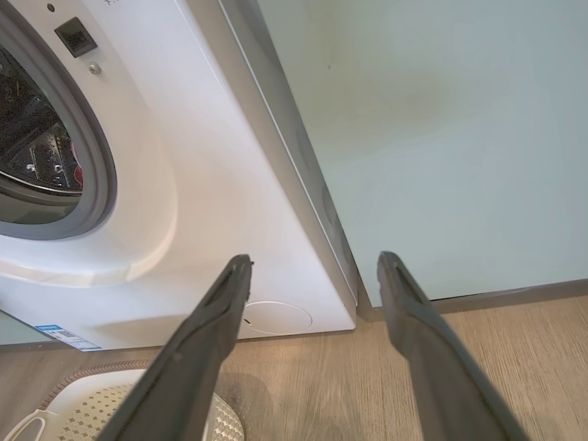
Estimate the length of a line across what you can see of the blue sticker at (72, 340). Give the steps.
True size ≈ 11.7 cm
Edge pixels: (42, 325), (95, 351)
Size in the image = √((95 - 42)² + (351 - 325)²) = 59 px
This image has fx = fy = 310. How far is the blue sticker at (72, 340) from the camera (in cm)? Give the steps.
Distance from the camera = focal length × true size / size in the image = 310 × 11.7 / 59 = 61.5 cm
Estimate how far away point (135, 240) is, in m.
0.382
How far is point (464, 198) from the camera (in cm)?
28.8
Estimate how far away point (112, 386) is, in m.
0.444
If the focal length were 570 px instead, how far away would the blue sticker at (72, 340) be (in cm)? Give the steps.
Distance from the camera = focal length × true size / size in the image = 570 × 11.7 / 59 = 113.0 cm
